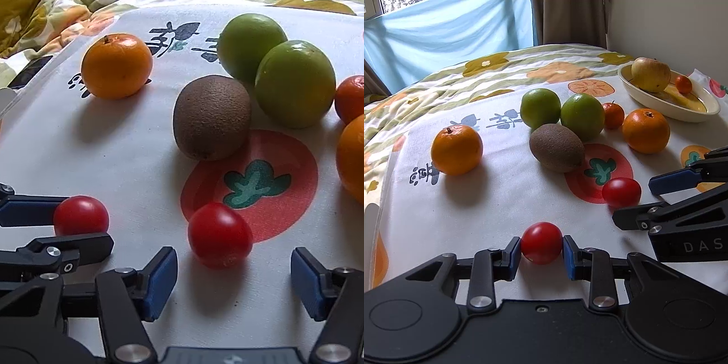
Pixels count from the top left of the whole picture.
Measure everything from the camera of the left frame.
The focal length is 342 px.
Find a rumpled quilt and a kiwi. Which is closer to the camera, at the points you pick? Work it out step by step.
Rumpled quilt: at (34, 6), depth ≈ 81.4 cm
Kiwi: at (212, 123), depth ≈ 19.6 cm
Comparison: 19.6 < 81.4
Closer: kiwi
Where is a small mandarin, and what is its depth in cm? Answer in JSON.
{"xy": [362, 98], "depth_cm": 19.8}
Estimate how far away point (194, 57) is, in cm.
29.7
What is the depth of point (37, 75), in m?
0.303
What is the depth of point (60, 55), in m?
0.328
